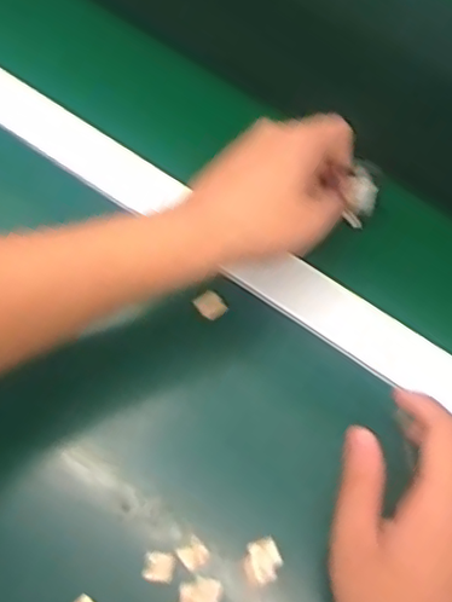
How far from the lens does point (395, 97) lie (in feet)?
2.467

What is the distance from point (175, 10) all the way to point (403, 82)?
351 millimetres

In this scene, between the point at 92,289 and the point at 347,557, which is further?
the point at 92,289

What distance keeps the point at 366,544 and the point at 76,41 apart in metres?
0.793

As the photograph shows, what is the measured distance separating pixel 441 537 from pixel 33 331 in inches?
9.26

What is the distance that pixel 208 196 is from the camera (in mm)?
422

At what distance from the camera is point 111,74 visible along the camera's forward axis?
0.971 meters

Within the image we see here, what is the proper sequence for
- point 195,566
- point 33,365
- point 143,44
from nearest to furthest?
point 195,566 → point 33,365 → point 143,44

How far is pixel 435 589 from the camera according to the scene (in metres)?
0.328

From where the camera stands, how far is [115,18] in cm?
93.4

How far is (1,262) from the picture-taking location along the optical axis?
0.368 metres

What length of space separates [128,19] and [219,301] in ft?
1.969

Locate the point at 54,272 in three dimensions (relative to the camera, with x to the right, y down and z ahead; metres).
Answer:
(-0.092, -0.015, 0.382)

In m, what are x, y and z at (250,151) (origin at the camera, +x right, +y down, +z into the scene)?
(0.015, -0.091, 0.428)

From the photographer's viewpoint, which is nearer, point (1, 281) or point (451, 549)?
point (451, 549)

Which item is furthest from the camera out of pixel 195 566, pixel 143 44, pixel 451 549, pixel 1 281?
pixel 143 44

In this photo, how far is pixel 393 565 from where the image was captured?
335 mm

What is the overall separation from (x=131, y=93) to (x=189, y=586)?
0.750m

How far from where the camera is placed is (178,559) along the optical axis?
409mm

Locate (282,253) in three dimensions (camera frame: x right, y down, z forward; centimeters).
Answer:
(3.5, -2.9, 42.7)

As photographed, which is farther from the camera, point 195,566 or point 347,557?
point 195,566

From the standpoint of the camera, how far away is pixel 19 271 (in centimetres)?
37.2

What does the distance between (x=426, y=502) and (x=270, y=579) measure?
0.117 meters
